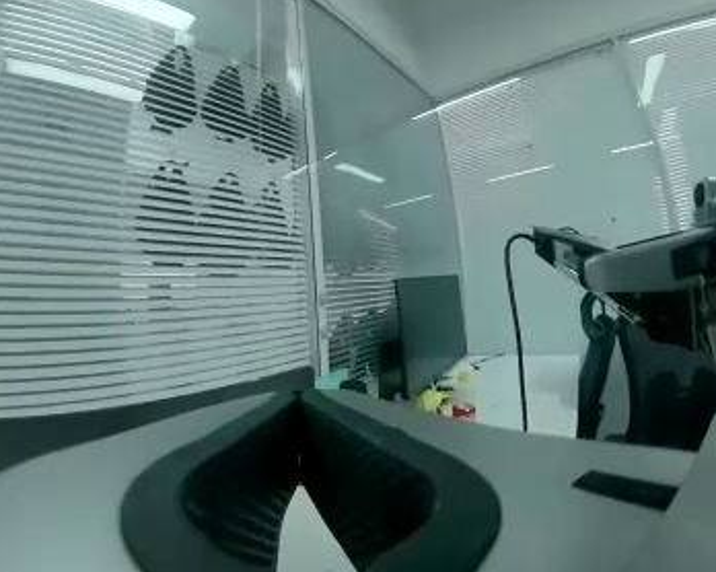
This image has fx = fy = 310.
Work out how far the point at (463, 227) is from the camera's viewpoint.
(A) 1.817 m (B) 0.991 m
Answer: (A)
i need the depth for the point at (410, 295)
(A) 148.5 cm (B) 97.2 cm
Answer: (B)
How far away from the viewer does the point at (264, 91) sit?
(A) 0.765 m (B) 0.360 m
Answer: (A)
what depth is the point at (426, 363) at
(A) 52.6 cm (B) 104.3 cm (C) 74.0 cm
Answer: (B)
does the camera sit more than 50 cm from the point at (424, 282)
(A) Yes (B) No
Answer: (A)
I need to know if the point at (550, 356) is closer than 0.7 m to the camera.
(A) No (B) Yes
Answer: (A)
